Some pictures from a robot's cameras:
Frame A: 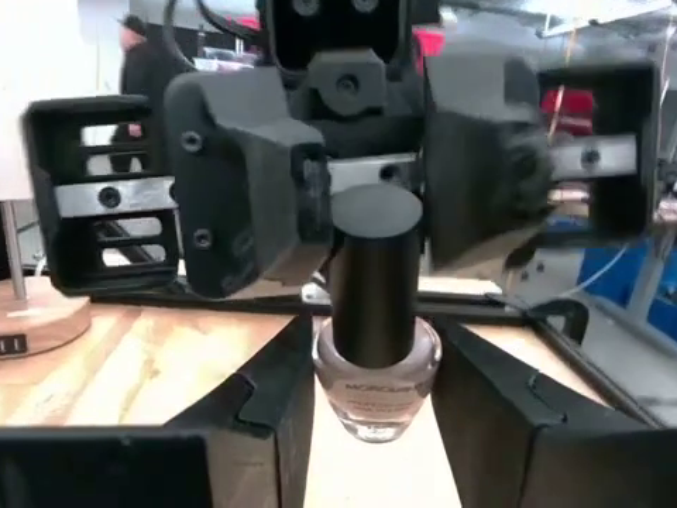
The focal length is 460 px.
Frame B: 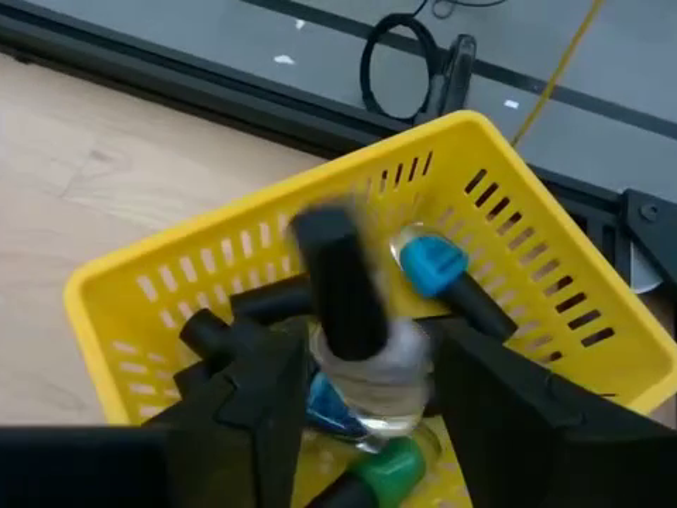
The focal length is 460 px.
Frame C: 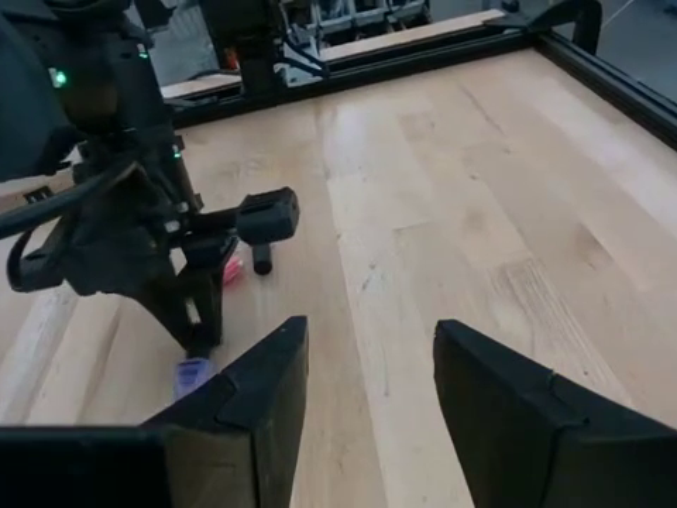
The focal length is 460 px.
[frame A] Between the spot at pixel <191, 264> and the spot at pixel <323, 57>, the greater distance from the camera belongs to the spot at pixel <323, 57>.
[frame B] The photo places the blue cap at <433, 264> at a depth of 188 mm.
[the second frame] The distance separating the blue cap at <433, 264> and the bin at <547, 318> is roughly 47 mm.
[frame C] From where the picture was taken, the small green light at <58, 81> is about 187 mm away.
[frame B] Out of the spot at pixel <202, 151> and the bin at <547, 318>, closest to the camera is the bin at <547, 318>.
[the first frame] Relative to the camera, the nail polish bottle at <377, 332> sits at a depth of 83 mm.
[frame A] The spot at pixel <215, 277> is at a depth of 123 mm.
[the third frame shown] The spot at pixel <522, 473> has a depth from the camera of 67 mm.
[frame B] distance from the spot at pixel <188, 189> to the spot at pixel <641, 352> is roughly 186 mm
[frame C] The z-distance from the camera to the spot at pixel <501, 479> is 73 mm.
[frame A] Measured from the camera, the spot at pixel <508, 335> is 642 mm away.
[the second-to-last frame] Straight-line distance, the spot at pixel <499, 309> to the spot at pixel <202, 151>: 152 mm.
